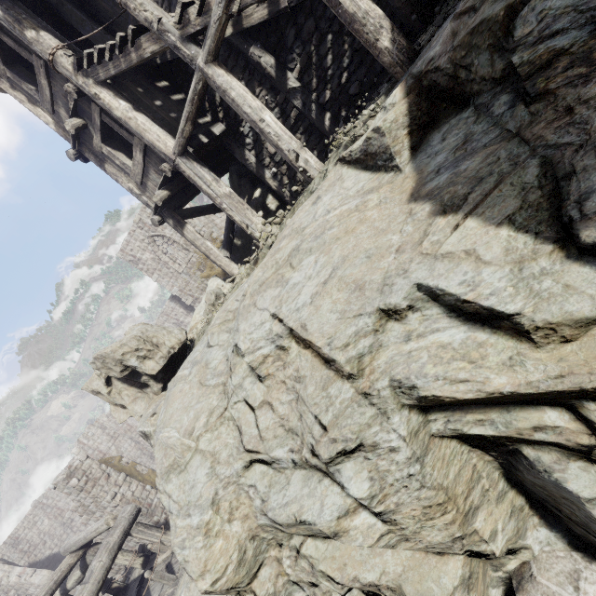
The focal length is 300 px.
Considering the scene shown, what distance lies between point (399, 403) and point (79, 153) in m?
10.7

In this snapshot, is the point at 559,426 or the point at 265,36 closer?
the point at 559,426

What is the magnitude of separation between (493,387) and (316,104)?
749 cm

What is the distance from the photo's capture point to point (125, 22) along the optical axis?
310 inches

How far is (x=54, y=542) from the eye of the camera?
2623cm

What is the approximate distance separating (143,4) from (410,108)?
5.42m

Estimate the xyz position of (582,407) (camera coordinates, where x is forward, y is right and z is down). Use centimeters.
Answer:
(230, 219, 84)

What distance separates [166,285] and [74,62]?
57.3 ft

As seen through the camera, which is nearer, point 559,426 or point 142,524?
point 559,426

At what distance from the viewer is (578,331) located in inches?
81.5

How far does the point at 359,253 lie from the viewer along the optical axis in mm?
3508

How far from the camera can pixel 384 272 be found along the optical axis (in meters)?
3.13

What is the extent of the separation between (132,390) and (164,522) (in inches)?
449

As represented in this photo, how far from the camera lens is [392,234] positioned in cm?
334

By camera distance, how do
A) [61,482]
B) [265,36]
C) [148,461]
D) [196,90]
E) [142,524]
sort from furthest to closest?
[148,461] → [61,482] → [142,524] → [265,36] → [196,90]

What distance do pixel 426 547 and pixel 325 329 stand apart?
2544 millimetres

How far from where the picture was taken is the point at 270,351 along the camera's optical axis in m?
4.20

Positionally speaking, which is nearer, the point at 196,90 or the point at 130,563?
the point at 196,90

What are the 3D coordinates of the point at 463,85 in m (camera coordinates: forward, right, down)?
(3.39, 1.88, -2.42)

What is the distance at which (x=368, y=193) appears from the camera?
402 centimetres

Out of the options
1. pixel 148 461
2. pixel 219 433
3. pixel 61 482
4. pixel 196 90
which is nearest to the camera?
pixel 219 433

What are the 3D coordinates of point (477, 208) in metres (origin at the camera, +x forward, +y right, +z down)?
(2.77, 1.67, -0.84)

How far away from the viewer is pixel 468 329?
261 centimetres
